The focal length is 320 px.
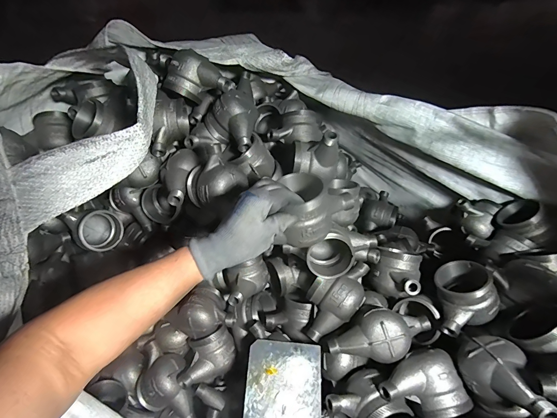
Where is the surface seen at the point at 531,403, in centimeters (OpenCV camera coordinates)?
(29.9, 23.1, 40.8)

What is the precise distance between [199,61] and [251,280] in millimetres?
425

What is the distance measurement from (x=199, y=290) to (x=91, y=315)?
0.33 metres

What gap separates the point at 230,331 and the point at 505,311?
475 mm

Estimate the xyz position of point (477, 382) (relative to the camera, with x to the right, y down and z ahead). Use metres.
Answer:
(0.269, 0.236, 0.460)

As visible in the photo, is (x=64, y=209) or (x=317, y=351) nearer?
(x=64, y=209)

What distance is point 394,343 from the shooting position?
51.1cm

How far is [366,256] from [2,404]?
0.53 meters

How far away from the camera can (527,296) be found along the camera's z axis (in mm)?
533

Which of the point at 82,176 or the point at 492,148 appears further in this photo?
the point at 492,148

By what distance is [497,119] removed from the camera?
2.274 feet

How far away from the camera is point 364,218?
3.035 ft

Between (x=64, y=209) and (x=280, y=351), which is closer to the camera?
(x=64, y=209)

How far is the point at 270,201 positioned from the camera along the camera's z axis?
361 millimetres

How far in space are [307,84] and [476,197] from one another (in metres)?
0.48

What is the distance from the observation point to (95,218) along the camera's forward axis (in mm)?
638

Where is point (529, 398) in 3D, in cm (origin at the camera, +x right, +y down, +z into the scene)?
(29.9, 22.7, 41.2)

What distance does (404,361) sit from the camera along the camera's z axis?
511 millimetres

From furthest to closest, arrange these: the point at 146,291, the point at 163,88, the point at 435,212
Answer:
1. the point at 435,212
2. the point at 163,88
3. the point at 146,291

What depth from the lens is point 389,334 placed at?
0.51 metres

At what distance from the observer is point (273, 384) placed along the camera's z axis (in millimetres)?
524

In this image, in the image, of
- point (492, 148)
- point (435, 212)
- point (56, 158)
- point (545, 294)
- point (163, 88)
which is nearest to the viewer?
point (56, 158)

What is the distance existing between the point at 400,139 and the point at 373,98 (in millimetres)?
119
